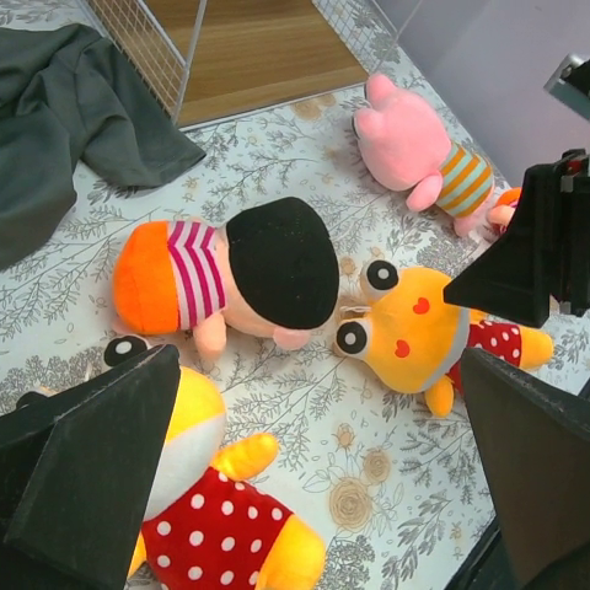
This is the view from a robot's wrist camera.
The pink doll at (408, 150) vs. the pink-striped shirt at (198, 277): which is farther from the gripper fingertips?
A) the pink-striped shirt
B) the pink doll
B
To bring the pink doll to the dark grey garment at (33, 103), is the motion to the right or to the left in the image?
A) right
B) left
B
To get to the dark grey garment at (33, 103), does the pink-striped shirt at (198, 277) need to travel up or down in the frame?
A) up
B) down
A
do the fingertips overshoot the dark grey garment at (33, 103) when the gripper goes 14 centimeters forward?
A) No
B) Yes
A
